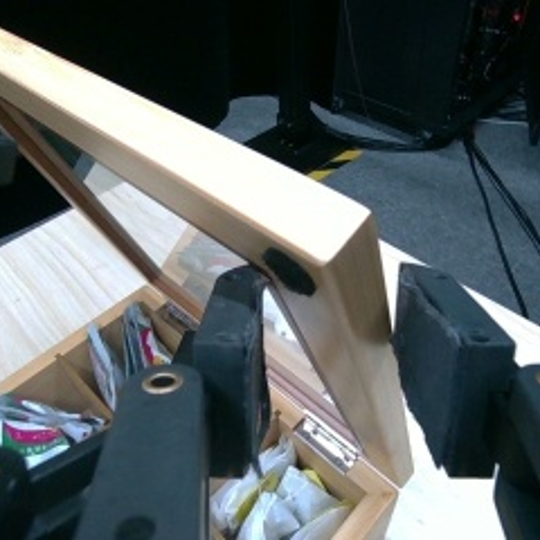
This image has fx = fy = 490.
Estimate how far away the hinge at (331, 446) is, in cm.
27.1
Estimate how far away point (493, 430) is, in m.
0.075
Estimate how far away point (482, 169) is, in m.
1.638
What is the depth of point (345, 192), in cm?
158.2
